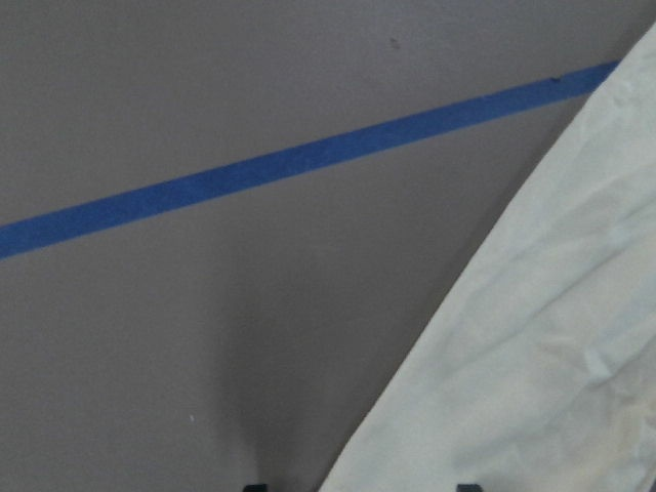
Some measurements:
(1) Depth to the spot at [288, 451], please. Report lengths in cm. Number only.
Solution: 15.9
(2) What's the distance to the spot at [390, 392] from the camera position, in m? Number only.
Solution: 0.164
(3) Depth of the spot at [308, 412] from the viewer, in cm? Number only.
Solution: 16.1
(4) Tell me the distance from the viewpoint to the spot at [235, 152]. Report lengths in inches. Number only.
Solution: 6.5
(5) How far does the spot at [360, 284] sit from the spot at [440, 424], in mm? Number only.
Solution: 56
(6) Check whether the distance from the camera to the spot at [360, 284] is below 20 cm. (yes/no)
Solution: Yes
